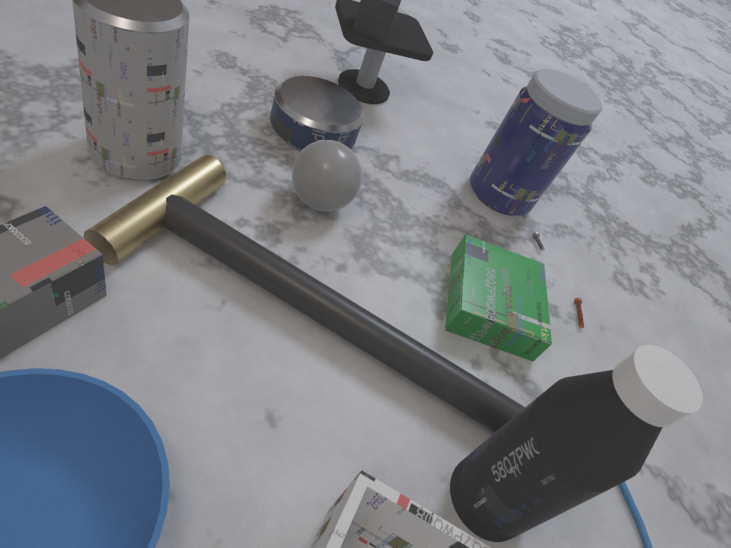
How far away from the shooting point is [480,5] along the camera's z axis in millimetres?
900

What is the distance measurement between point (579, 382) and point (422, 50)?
0.398m

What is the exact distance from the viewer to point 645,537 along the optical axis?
0.317 meters

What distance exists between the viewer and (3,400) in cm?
23.8

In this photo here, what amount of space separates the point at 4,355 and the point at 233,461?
5.27 inches

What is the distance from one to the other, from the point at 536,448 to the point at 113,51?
0.321 m

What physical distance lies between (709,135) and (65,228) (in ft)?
3.096

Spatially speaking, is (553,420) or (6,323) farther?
(6,323)

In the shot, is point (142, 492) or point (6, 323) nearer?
point (142, 492)

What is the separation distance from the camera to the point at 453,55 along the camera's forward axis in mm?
720

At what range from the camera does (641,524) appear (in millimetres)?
322

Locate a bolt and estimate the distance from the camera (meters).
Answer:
(579, 312), 0.437 meters

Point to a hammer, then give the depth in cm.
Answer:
[289, 286], 33.4 cm

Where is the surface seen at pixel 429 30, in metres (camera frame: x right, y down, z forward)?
(0.095, -0.362, 0.754)

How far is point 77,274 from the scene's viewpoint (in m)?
0.278

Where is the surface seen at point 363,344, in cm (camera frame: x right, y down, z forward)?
(-0.1, 4.6, 33.1)

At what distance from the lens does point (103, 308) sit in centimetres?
30.7

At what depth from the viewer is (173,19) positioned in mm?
310

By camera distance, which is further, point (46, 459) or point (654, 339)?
point (654, 339)
